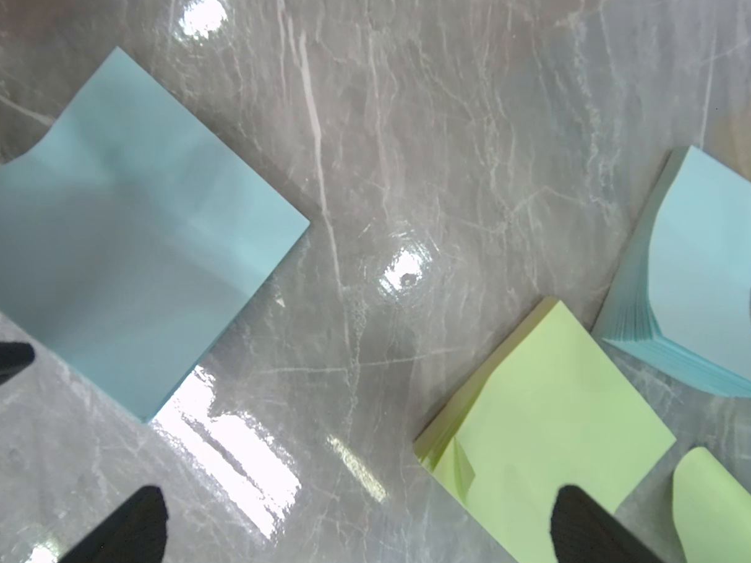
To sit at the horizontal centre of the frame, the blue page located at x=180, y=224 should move right.
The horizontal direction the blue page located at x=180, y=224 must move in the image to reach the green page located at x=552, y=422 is right.
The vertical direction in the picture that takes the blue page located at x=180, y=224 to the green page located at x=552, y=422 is down.
